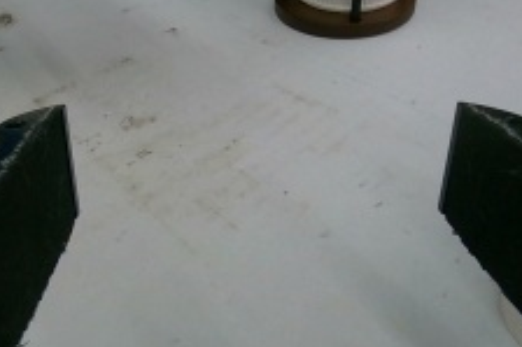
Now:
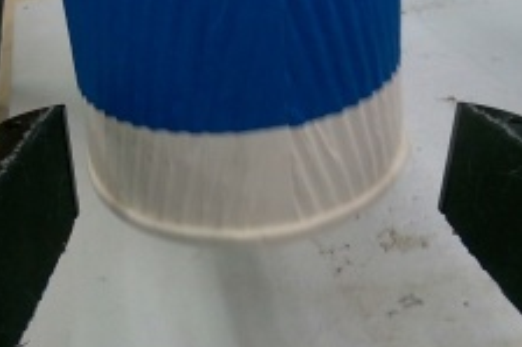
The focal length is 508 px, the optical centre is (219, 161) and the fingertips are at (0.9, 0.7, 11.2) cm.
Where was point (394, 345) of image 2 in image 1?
[133, 180]
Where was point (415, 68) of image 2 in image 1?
[147, 15]
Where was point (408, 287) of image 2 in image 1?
[142, 146]
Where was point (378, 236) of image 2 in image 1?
[120, 123]
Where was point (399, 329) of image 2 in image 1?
[136, 170]
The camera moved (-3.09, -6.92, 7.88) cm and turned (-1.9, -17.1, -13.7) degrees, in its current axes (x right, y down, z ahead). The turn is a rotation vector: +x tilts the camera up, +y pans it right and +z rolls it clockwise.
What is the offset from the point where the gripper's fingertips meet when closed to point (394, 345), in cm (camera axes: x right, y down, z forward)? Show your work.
Match in image 1: (133, 180)
Lens distortion: small
Without the rotation = (133, 180) rotated by (1.9, 17.1, 13.7) degrees = (284, 160)
Shift in y = 160 - 345 = -185 px
Pixels from centre = 160 - 161 = -1 px
Depth = (focal length * move down - pixels from centre * move ahead) / shift = (508 * (-6.92) - (-1) * 7.88) / (-185) = (-3515.36 - (-7.88)) / (-185) = -3507.48 / (-185) = 19.0 cm
Right of the camera = (x - centre x) * depth / focal length = (394 - 219) * 19.0 / 508 = 6.5 cm
Down from the camera = (y - centre y) * depth / focal length = (345 - 161) * 19.0 / 508 = 6.9 cm
From the fingertips = (right, down, depth) - fingertips = (6.5, 6.9, 19.0) - (0.9, 0.7, 11.2) = (5.6, 6.2, 7.8) cm
Between the fingers? no
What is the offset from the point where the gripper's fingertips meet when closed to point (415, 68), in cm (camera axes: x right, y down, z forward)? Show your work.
Match in image 1: (147, 15)
Lens distortion: small
Without the rotation = (147, 15) rotated by (1.9, 17.1, 13.7) degrees = (338, 0)
Shift in x = 338 - 415 = -77 px
Pixels from centre = 338 - 219 = 119 px
Depth = (focal length * move right - pixels from centre * move ahead) / shift = (508 * (-3.09) - 119 * 7.88) / (-77) = (-1569.72 - 937.72) / (-77) = -2507.44 / (-77) = 32.6 cm
Right of the camera = (x - centre x) * depth / focal length = (415 - 219) * 32.6 / 508 = 12.6 cm
Down from the camera = (y - centre y) * depth / focal length = (68 - 161) * 32.6 / 508 = -6.0 cm
From the fingertips = (right, down, depth) - fingertips = (12.6, -6.0, 32.6) - (0.9, 0.7, 11.2) = (11.7, -6.7, 21.4) cm
Between the fingers? no
